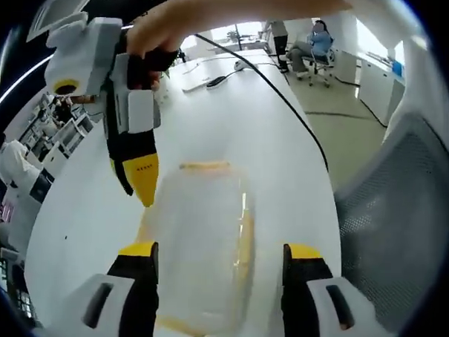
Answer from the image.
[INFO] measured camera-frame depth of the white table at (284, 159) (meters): 0.258
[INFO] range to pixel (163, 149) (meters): 0.353
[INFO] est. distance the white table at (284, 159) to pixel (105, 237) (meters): 0.369
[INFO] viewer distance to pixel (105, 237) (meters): 0.218
